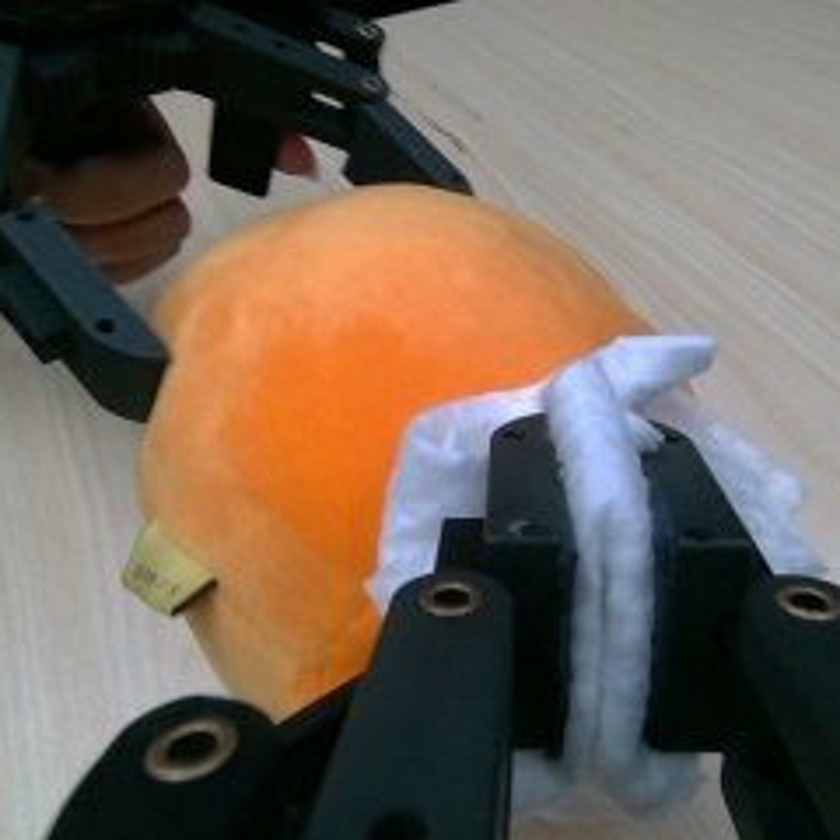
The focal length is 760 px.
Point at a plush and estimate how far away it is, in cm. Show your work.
Position in the image: (390, 302)
Endpoints: (162, 600), (496, 208)
Apparent span = sqrt((496 - 162)^2 + (600 - 208)^2) = 515 px
Actual span ≈ 8.5 cm
Distance = focal length * actual span / apparent span = 760 * 8.5 / 515 = 12.5 cm
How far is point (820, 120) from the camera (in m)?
0.402
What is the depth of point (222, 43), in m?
0.185
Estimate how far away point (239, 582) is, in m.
0.112
